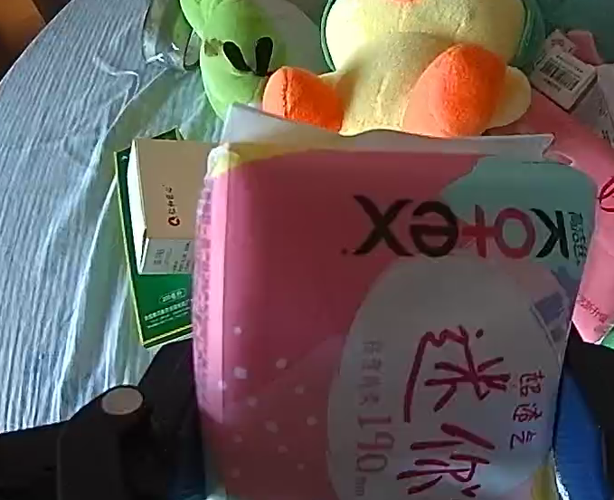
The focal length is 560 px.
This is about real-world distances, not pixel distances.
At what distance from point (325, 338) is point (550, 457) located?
0.050 meters

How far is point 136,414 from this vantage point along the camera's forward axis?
8.2cm

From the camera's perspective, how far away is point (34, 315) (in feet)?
1.324

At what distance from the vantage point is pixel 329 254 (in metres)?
0.080

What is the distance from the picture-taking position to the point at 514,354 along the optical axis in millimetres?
86

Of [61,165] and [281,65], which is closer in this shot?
[281,65]

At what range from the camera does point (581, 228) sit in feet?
0.296

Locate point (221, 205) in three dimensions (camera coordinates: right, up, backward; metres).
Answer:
(-0.012, 0.006, -0.079)

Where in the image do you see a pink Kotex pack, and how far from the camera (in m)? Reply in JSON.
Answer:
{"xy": [385, 336], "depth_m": 0.082}

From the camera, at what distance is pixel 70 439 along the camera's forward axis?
2.98 inches

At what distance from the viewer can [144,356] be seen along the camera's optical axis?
1.195 ft

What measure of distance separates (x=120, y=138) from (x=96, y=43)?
16.7 centimetres

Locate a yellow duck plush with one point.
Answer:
(430,37)

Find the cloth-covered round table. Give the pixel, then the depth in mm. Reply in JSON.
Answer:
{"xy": [23, 264], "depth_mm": 430}

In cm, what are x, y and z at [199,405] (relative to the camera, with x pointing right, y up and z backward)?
(-1.7, -2.5, -8.6)

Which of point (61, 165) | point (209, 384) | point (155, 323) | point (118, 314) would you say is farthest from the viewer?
point (61, 165)

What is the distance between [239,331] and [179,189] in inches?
9.54

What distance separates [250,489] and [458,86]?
166mm

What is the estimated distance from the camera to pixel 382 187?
0.268 ft

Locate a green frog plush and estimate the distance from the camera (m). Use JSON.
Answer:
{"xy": [240, 19], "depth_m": 0.323}

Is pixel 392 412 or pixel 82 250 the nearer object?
pixel 392 412
